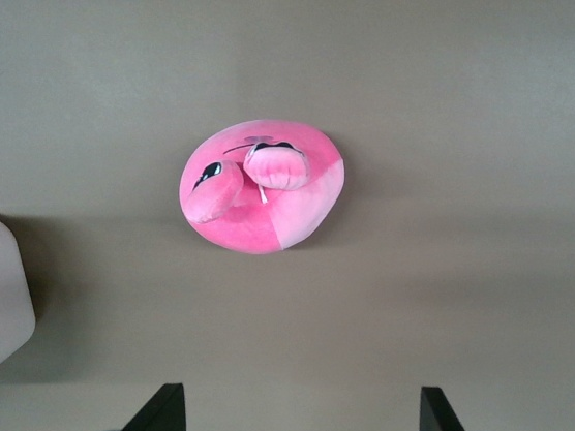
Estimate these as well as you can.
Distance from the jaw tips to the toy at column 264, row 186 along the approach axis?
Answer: 19.4 cm in the pointing direction.
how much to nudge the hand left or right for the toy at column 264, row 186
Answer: 4.7 cm left, more or less.
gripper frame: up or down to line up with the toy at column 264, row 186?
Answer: It's up in the gripper's frame.
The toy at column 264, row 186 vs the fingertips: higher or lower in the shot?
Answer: In the shot, the toy at column 264, row 186 appears higher than the fingertips.
